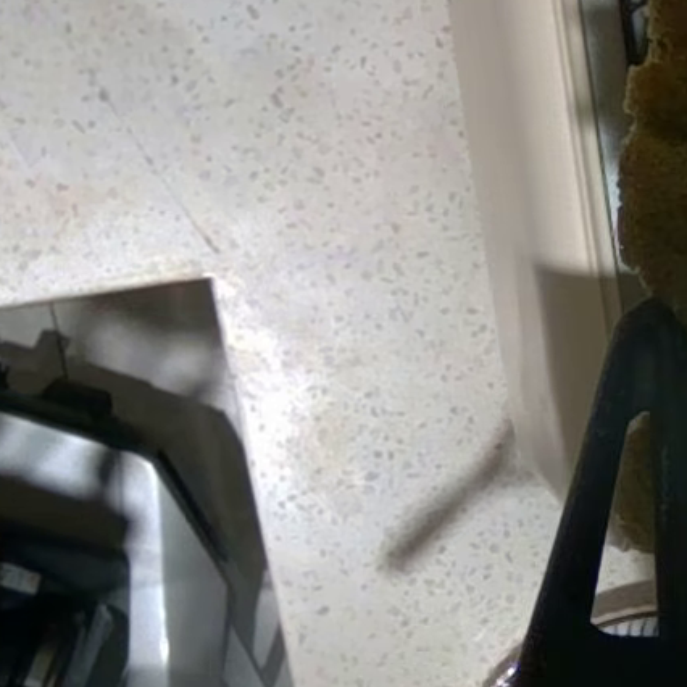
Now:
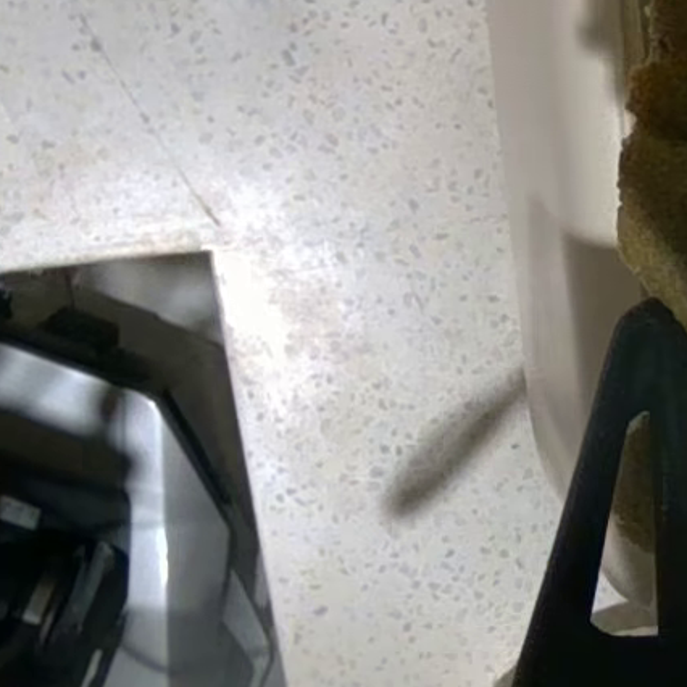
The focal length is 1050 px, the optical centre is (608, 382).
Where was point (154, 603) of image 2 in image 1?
[154, 662]
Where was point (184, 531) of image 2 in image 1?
[182, 589]
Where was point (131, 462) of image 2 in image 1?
[129, 522]
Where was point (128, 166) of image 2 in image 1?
[135, 204]
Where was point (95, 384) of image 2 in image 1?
[93, 448]
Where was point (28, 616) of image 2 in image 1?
[29, 683]
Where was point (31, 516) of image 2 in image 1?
[31, 582]
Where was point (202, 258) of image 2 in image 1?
[202, 294]
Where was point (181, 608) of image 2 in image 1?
[181, 667]
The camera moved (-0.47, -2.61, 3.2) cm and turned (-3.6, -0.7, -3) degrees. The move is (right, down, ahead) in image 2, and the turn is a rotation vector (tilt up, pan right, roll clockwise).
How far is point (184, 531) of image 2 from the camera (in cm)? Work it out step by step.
Same point in image 1: (182, 589)
Lens distortion: small
Without the rotation = (182, 589) rotated by (3.6, 0.7, 3) degrees = (193, 499)
Disparity in y = 499 - 531 = -32 px
Pixels from centre = 499 - 382 = 117 px
Depth = (focal length × move down - pixels from centre × move ahead) / disparity = (1050 × (-2.61) - 117 × 3.2) / (-32) = (-2740.5 - 374.4) / (-32) = -3114.9 / (-32) = 97.3 cm
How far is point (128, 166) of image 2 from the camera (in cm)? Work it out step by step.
Same point in image 1: (135, 204)
Lens distortion: small
Without the rotation = (135, 204) rotated by (3.6, 0.7, 3) degrees = (156, 112)
Disparity in y = 112 - 166 = -54 px
Pixels from centre = 112 - 382 = -270 px
Depth = (focal length × move down - pixels from centre × move ahead) / disparity = (1050 × (-2.61) - (-270) × 3.2) / (-54) = (-2740.5 - (-864)) / (-54) = -1876.5 / (-54) = 34.8 cm
